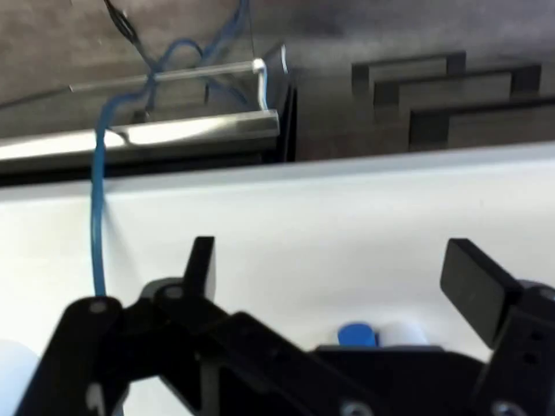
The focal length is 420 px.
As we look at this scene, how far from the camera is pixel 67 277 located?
35.2 centimetres

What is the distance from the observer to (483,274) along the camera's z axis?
0.452ft

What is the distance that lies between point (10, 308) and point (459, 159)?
0.395 m

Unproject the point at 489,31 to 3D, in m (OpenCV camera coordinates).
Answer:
(0.390, -0.327, 0.818)

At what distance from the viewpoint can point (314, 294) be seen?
13.52 inches

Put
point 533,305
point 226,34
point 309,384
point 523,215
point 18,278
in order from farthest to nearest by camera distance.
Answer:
point 226,34
point 18,278
point 523,215
point 533,305
point 309,384

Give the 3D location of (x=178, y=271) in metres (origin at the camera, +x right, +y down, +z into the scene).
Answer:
(-0.080, 0.051, 0.337)

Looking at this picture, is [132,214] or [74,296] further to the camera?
[74,296]

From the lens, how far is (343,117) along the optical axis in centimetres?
54.4

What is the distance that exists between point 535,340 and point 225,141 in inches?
10.46

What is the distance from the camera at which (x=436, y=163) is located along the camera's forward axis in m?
0.293

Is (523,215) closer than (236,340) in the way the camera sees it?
No

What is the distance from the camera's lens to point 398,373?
9.1 centimetres

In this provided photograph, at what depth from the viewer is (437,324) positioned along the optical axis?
34.9cm

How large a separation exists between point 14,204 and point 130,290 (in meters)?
0.114

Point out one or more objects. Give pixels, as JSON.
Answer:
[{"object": "smooth blue-green cable", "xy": [97, 242]}]

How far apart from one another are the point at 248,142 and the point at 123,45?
69.8 centimetres

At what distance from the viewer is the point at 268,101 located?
14.63 inches
